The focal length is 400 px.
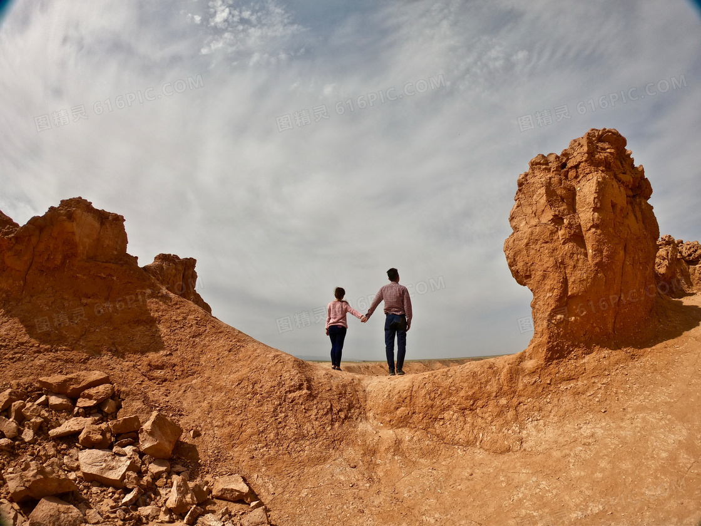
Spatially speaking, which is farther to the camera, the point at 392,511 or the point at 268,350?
the point at 268,350

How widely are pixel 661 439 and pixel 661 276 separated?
7.67 metres

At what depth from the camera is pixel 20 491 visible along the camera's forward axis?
353 centimetres

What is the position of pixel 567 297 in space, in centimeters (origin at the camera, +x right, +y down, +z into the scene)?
(317, 51, 579)

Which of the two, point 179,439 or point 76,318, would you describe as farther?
point 76,318

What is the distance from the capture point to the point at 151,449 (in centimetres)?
470

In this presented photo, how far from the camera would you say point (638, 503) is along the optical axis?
3824 mm

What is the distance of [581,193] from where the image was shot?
605 cm

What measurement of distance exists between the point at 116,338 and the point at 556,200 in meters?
7.41

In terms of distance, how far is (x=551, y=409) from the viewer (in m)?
5.27

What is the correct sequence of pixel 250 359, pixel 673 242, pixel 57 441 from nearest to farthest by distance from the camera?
pixel 57 441 → pixel 250 359 → pixel 673 242

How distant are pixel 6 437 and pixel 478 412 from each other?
5658mm

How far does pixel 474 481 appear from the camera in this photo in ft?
15.8

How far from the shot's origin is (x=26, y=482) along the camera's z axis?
11.7ft

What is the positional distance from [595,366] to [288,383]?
4.45m

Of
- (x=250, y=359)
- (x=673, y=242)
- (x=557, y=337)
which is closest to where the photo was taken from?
(x=557, y=337)

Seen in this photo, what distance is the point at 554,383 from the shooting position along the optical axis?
5.46m

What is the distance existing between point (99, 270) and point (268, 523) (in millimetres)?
5269

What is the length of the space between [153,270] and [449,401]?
22.4 ft

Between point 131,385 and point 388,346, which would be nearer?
point 131,385

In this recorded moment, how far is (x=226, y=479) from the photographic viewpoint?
4.82 meters

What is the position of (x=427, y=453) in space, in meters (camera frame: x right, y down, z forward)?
(1.04, 2.59, 5.41)

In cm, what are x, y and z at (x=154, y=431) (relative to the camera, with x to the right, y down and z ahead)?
(-237, 204, 482)
